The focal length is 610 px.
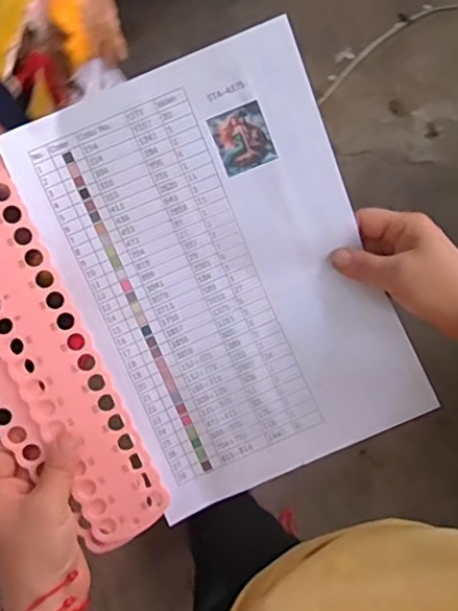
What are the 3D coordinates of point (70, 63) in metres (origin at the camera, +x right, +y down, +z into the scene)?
(-0.307, -0.468, 1.141)

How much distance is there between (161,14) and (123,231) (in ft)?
4.46

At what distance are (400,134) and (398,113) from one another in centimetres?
5.6

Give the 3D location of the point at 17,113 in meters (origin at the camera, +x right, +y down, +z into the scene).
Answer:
(-0.279, -0.252, 0.778)

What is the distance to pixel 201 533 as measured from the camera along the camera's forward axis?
101.1 cm

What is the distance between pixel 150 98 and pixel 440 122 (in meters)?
1.50

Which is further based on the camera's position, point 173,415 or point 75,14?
point 75,14

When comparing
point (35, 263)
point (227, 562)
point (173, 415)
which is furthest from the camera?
point (227, 562)

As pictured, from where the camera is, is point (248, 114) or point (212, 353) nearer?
point (248, 114)

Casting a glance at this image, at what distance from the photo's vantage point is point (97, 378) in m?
0.42

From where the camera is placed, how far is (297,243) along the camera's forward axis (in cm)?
44.1

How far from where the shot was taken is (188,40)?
59.73 inches

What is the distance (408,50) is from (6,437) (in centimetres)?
157.0

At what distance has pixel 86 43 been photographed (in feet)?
3.88

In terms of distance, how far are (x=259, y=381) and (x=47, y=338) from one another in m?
0.15

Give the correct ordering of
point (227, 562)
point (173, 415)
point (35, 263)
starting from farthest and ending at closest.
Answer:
point (227, 562), point (173, 415), point (35, 263)

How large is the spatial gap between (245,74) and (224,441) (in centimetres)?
25.4

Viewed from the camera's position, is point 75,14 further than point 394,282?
Yes

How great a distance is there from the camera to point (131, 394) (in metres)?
0.44

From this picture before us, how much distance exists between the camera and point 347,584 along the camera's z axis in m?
0.36

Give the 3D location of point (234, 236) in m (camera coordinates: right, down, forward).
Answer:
(0.004, -0.049, 0.435)

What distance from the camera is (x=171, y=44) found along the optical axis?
5.017ft

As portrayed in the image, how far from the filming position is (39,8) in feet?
2.72
